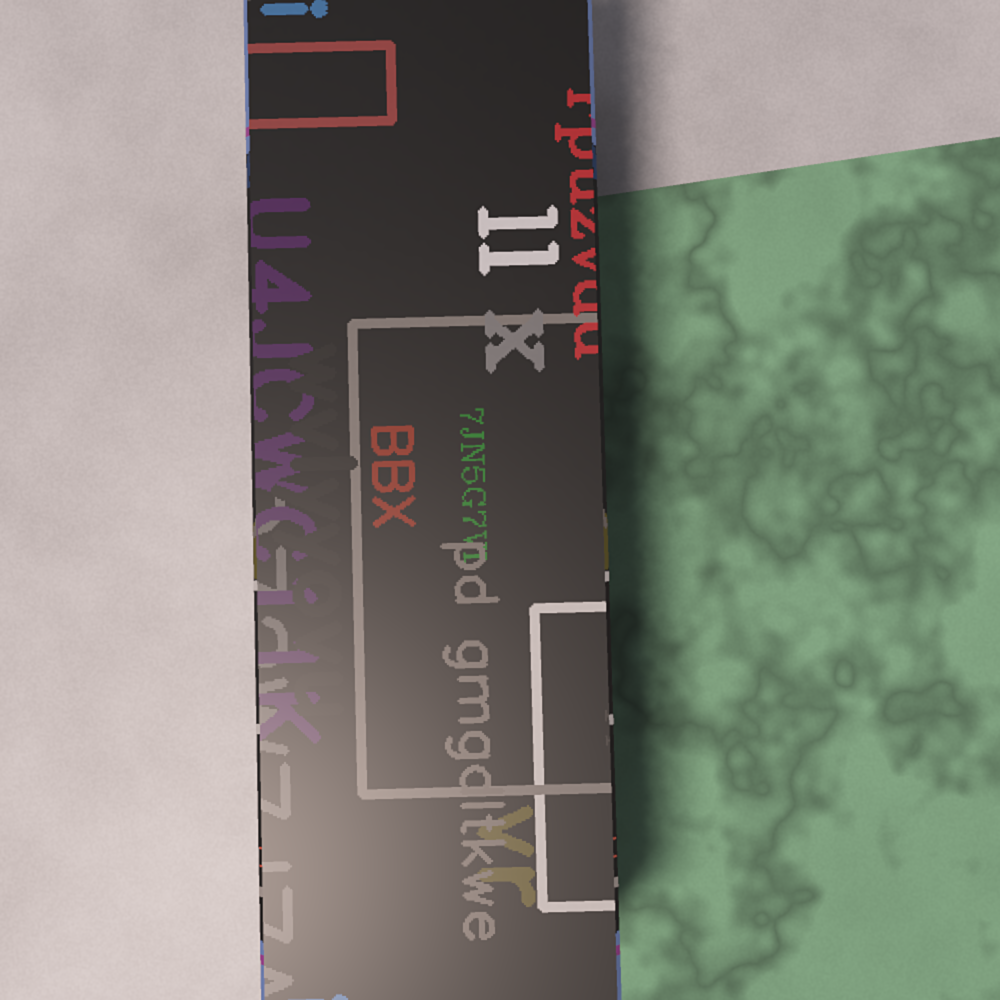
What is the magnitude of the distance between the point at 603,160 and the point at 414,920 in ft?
0.591

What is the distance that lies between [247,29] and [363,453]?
0.082m

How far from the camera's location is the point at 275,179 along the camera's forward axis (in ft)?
0.872

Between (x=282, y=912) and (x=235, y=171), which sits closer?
(x=282, y=912)

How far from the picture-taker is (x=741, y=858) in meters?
0.331

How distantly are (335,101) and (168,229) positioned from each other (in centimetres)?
8.7

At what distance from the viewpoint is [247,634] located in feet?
1.094

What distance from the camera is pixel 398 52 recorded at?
267 mm

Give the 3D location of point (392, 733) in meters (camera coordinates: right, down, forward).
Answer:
(-0.020, 0.042, 0.261)

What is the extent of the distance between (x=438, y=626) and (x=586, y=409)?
4.8 cm

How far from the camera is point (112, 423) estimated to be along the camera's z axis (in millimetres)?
336

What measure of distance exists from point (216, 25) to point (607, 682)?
187 millimetres

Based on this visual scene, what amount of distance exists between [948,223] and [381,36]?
0.148 meters

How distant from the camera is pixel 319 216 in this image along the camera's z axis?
26.5 cm

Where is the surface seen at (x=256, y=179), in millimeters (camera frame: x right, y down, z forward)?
(-45, -59, 266)

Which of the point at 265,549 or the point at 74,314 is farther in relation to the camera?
the point at 74,314

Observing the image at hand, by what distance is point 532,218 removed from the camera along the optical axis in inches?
10.45

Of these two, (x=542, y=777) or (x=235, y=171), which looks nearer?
(x=542, y=777)

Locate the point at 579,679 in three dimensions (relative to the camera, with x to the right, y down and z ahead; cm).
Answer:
(1.4, 3.3, 26.1)

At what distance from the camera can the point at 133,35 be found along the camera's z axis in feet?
1.117

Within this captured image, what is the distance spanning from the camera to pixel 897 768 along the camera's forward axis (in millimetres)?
332
